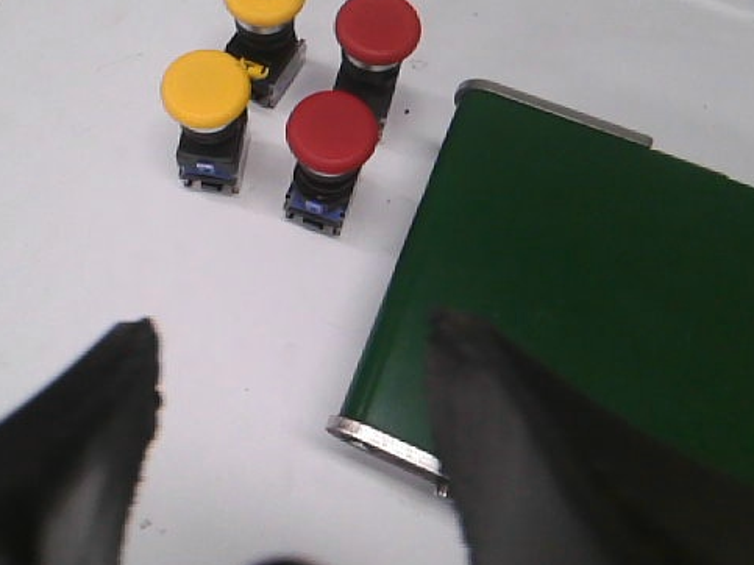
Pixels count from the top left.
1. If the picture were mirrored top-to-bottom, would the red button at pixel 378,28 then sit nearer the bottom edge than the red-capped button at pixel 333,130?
yes
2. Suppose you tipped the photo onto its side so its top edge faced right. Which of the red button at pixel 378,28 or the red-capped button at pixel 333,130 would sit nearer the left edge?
the red-capped button
